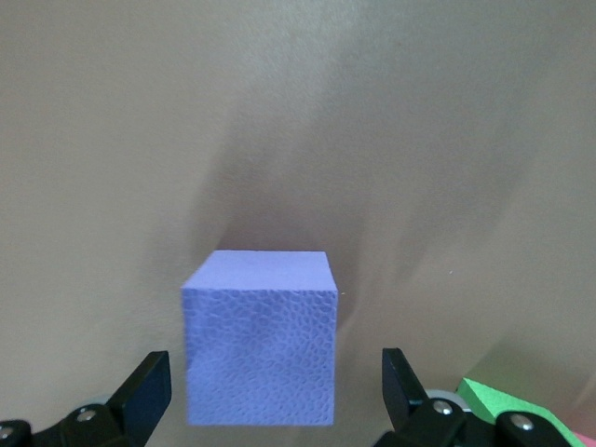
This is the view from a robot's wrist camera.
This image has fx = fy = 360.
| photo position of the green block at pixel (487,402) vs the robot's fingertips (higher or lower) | lower |
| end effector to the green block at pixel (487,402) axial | 2.3 centimetres |
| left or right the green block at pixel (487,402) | right |
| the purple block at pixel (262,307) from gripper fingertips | 3.8 centimetres |
